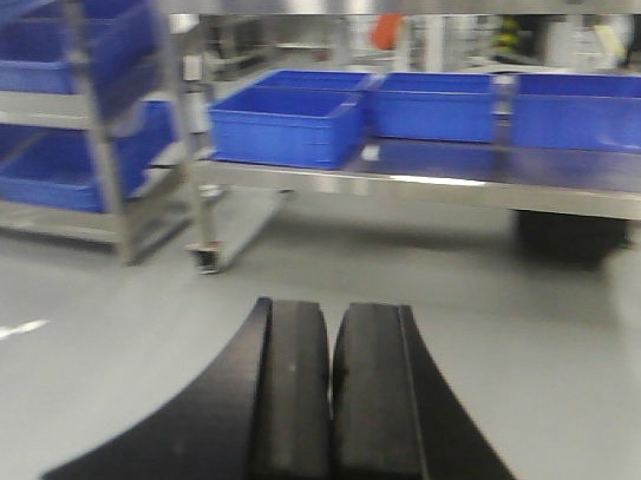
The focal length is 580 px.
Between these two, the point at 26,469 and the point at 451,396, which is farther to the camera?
the point at 26,469

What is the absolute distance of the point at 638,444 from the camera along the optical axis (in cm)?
125.1

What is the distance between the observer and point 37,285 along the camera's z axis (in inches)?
76.91

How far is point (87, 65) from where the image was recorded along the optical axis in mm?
1680

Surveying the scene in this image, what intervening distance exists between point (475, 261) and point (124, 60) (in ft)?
4.412

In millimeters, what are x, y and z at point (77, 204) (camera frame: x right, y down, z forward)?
(-843, -124, 2018)

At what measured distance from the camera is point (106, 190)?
73.87 inches

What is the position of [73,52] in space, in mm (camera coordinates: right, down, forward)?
(-697, -532, 1626)

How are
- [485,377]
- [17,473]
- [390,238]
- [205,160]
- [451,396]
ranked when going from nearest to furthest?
[451,396], [17,473], [485,377], [205,160], [390,238]

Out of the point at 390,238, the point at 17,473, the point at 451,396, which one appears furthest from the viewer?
the point at 390,238

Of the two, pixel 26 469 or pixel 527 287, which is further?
pixel 527 287

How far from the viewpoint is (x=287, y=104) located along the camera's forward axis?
1900 mm

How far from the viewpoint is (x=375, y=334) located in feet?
0.358

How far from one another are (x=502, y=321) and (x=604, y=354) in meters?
0.261

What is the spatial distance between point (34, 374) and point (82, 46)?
91.7 centimetres

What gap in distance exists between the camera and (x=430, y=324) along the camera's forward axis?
1.630 metres

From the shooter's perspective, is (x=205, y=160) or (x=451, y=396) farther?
(x=205, y=160)

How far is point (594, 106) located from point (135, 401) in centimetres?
144.7

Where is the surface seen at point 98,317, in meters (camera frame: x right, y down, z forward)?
(-0.668, 0.234, 1.767)

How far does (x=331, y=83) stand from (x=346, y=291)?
0.767 meters

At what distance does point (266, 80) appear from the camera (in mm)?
2034

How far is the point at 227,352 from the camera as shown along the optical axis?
4.11 inches

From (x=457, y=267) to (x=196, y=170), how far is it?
2.888 feet
